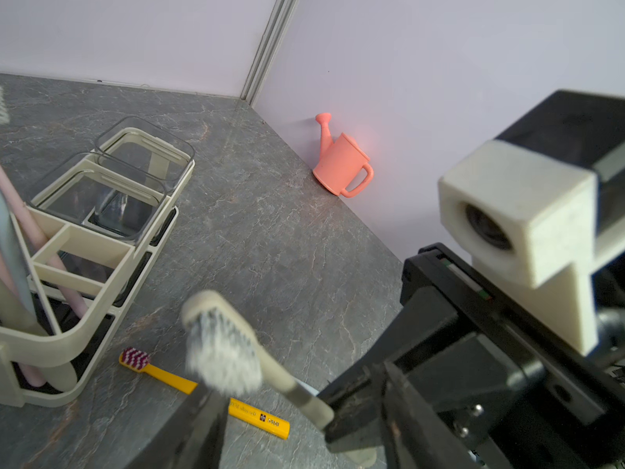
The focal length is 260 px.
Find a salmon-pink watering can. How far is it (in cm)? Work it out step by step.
Pixel: (342, 162)
Edge pixels: (314, 175), (353, 139)
Size in the image = √((353 − 314)² + (175 − 139)²) = 53 px
Actual size ≈ 12.4 cm
Depth = focal length × actual size ÷ size in the image = 260 × 12.4 ÷ 53 = 60.8 cm
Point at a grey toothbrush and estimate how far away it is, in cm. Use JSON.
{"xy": [227, 373], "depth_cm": 6.2}
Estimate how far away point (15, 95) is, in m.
0.36
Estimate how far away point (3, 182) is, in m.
0.15
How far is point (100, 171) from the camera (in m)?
0.24
